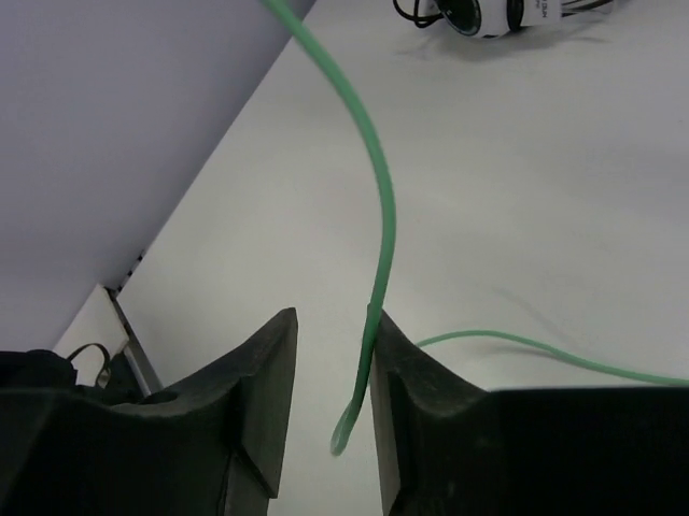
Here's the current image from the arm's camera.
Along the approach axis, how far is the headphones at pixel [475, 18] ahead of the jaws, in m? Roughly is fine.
0.31 meters
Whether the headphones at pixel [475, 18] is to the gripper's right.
yes
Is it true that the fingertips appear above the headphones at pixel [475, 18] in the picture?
no
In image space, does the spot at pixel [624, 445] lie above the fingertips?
no
